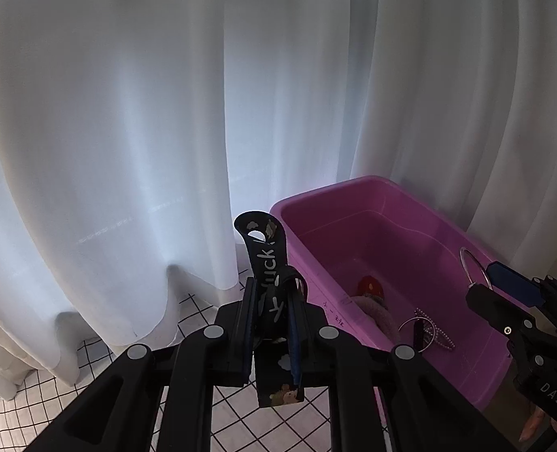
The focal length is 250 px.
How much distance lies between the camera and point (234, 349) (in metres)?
0.069

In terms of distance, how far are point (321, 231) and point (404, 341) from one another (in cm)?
24.4

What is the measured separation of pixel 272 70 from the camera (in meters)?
0.274

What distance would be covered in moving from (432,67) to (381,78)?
4.86 inches

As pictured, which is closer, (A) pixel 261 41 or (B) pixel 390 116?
(A) pixel 261 41

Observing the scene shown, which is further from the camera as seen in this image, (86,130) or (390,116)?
(390,116)

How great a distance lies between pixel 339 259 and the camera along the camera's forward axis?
1.564 feet

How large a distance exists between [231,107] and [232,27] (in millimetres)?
104

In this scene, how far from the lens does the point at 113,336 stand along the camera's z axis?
0.250 m

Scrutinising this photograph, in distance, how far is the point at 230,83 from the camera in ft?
0.848

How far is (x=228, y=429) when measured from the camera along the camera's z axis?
0.243 meters

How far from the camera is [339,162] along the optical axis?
445mm

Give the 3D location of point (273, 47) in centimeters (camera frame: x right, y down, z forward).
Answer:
(-0.4, -22.4, 25.3)

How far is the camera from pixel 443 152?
1.213 feet

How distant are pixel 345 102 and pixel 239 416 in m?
0.508

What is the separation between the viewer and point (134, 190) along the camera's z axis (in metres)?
0.250

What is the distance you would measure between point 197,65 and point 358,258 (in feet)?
1.469

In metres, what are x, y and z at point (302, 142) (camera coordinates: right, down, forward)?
(0.035, -0.119, 0.339)

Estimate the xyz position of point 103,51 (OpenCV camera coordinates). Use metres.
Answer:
(-0.157, -0.157, 0.139)

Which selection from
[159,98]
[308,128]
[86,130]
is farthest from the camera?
[308,128]

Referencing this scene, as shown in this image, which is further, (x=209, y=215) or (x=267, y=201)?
(x=267, y=201)

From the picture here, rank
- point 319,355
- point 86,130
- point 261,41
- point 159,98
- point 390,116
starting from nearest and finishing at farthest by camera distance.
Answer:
point 319,355, point 86,130, point 159,98, point 261,41, point 390,116

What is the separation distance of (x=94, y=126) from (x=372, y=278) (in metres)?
0.460
